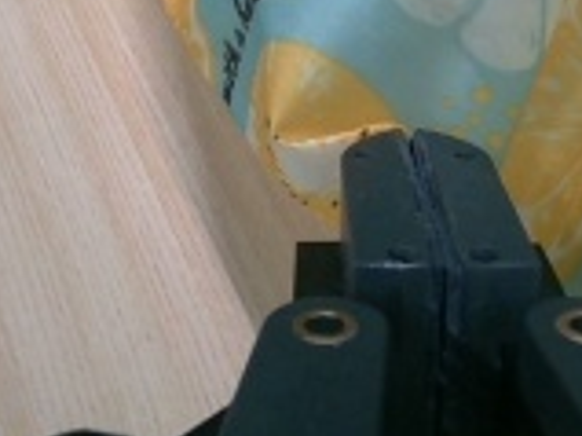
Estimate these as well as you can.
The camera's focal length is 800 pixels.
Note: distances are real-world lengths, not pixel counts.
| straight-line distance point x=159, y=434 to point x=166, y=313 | 2.5 cm |
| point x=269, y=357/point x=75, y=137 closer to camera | Point x=269, y=357 |
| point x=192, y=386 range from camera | 17.2 cm |
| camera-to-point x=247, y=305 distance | 17.8 cm |
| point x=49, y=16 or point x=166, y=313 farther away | Point x=49, y=16 |
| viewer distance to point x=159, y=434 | 16.8 cm |
